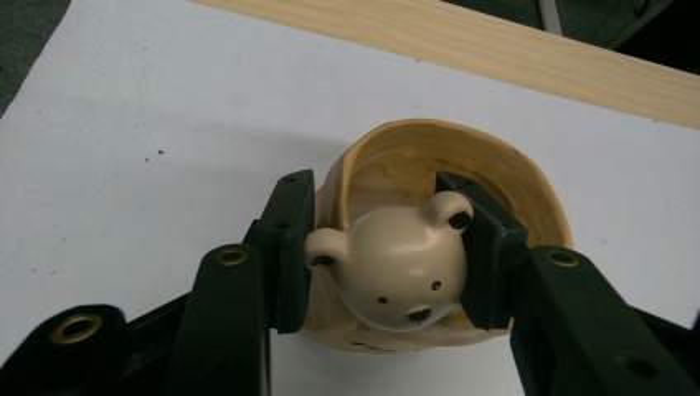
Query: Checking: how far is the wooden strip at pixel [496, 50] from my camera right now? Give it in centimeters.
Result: 29.6
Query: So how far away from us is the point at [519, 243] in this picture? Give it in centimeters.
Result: 8.0
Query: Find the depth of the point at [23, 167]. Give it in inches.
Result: 6.1
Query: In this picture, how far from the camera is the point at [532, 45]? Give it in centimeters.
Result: 31.1
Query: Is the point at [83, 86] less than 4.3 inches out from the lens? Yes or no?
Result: no
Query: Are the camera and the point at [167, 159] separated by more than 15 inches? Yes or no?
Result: no
